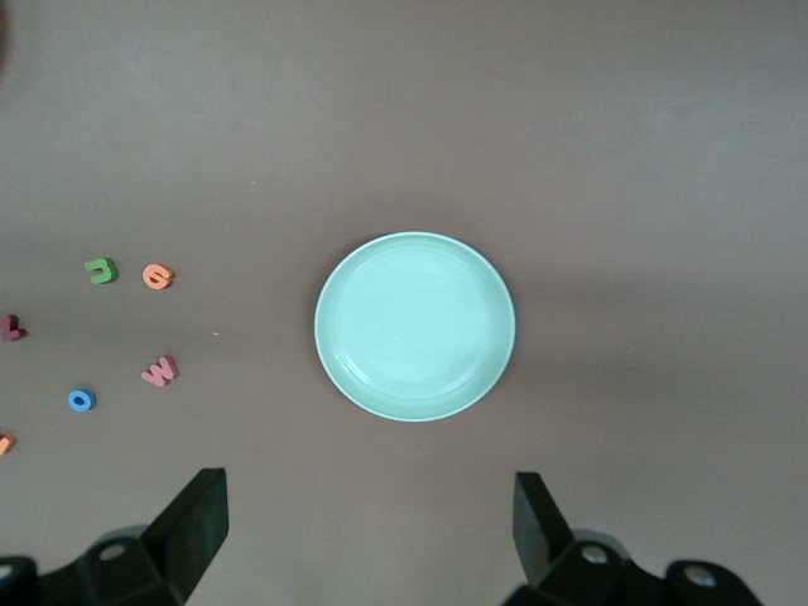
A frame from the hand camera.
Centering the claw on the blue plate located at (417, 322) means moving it 2.4 centimetres to the right and 0.2 centimetres up.
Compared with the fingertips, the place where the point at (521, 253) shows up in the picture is higher.
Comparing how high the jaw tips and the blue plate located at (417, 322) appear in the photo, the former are lower.
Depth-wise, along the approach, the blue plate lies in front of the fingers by 34.0 centimetres.
